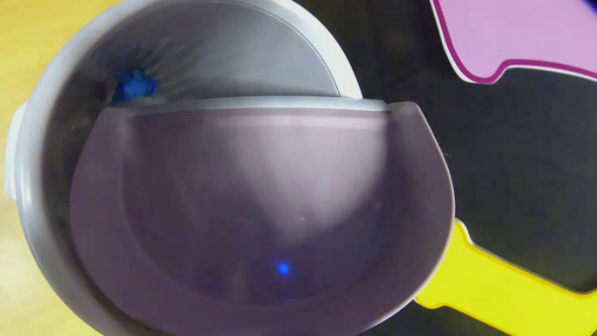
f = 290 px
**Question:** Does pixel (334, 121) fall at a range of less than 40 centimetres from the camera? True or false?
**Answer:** true

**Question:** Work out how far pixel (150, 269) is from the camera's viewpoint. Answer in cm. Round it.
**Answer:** approx. 13 centimetres

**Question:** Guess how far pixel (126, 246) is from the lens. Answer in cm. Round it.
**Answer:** approx. 13 centimetres

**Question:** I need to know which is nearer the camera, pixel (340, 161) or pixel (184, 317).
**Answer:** pixel (184, 317)

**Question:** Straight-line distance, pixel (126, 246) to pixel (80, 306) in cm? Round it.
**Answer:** approx. 5 centimetres

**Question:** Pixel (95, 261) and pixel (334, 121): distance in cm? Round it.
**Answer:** approx. 17 centimetres

